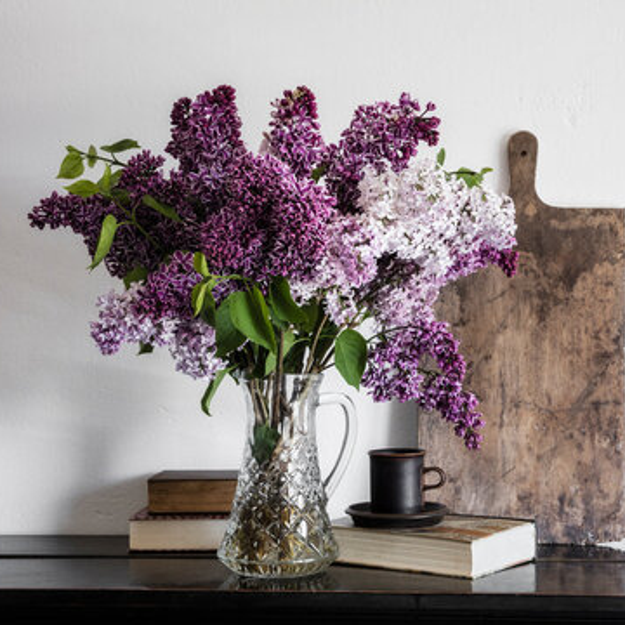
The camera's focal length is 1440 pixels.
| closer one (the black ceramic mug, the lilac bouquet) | the lilac bouquet |
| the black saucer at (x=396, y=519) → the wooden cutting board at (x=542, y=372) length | 1 ft |
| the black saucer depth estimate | 6 ft |
